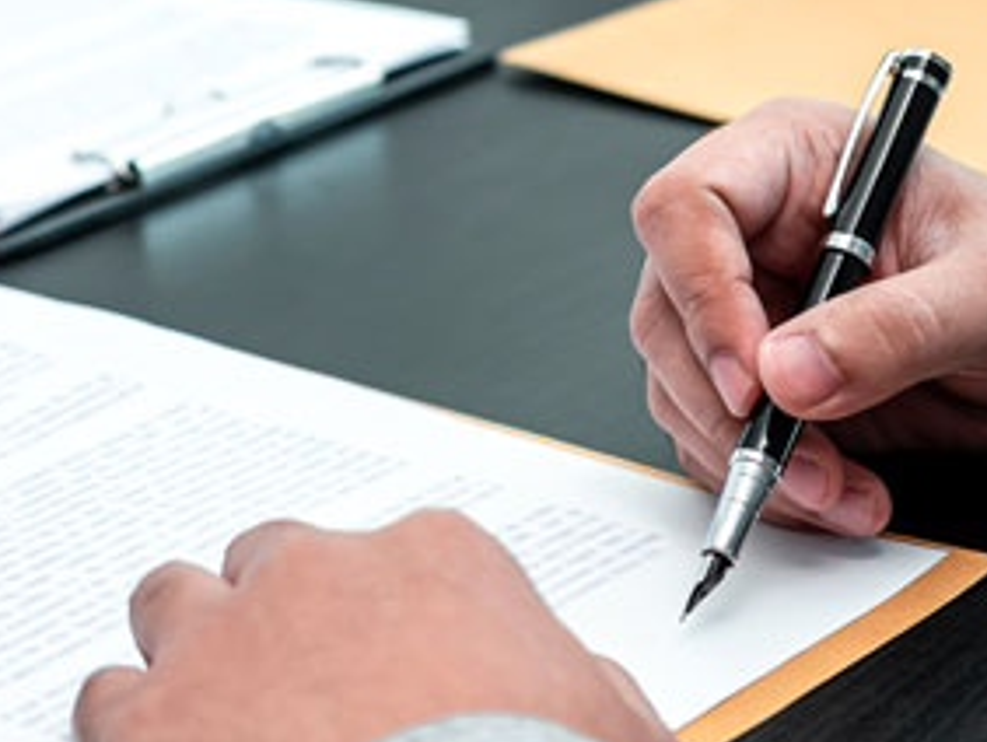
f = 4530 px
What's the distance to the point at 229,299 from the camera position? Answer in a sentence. Measured from the camera, the point at 229,299 is 1.090 m away.
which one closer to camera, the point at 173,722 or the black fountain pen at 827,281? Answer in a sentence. Of the black fountain pen at 827,281 and the point at 173,722, the one nearer the lens is the point at 173,722.
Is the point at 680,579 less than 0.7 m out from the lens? No
